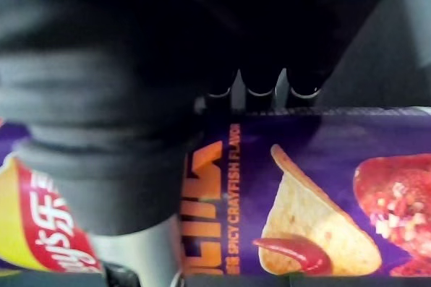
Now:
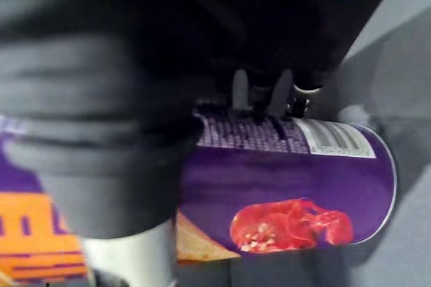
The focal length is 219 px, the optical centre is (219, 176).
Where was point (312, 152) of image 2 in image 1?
moved
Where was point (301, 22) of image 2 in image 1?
moved
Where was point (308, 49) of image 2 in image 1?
moved
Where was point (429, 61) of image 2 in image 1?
out of view
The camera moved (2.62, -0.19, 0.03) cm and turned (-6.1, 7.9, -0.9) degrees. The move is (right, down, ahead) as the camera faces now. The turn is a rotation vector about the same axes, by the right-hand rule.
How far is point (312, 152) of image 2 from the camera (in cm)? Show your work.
Same point in image 1: it moved, so can't triangulate
Estimated depth ≈ 9.1 cm
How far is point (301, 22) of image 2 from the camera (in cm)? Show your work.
Same point in image 1: it moved, so can't triangulate
Estimated depth ≈ 6.4 cm
